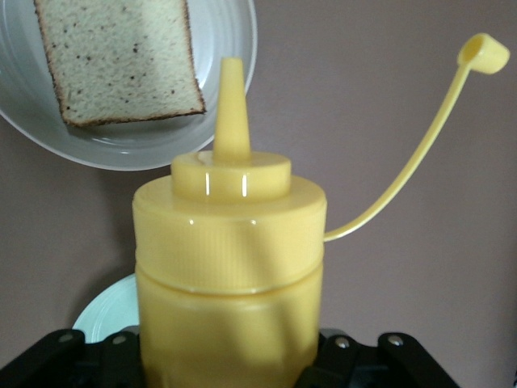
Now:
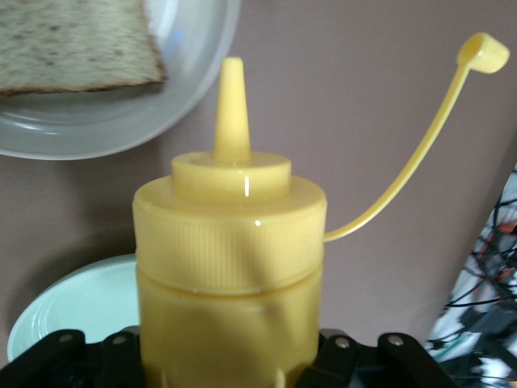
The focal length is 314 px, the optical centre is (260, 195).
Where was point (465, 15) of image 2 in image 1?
[453, 54]
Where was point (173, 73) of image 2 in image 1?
[211, 108]
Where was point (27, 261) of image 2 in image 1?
[91, 269]
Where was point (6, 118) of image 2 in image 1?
[93, 142]
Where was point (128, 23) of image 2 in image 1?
[181, 71]
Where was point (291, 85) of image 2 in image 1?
[307, 116]
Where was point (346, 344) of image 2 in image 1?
on the gripper
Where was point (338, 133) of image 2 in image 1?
[354, 158]
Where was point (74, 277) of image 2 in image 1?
[127, 279]
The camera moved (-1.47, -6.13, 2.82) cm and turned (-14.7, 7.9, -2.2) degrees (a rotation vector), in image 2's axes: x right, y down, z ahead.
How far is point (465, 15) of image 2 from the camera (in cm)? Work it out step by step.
Same point in image 1: (453, 54)
Lens distortion: small
With the camera's turn undone = (453, 54) rotated by (14.7, -7.9, 2.2) degrees = (429, -33)
Disparity in y = -33 − 15 = -48 px
Pixels from centre = -33 − 195 = -228 px
Depth = (focal length × move down − pixels from centre × move ahead) ÷ disparity = (314 × (-6.13) − (-228) × 2.82) ÷ (-48) = (-1924.82 − (-642.96)) ÷ (-48) = -1281.86 ÷ (-48) = 26.7 cm
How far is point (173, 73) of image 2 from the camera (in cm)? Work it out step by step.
Same point in image 1: (211, 108)
Lens distortion: small
With the camera's turn undone = (211, 108) rotated by (14.7, -7.9, 2.2) degrees = (162, 4)
Disparity in y = 4 − 73 = -69 px
Pixels from centre = 4 − 195 = -191 px
Depth = (focal length × move down − pixels from centre × move ahead) ÷ disparity = (314 × (-6.13) − (-191) × 2.82) ÷ (-69) = (-1924.82 − (-538.62)) ÷ (-69) = -1386.2 ÷ (-69) = 20.1 cm
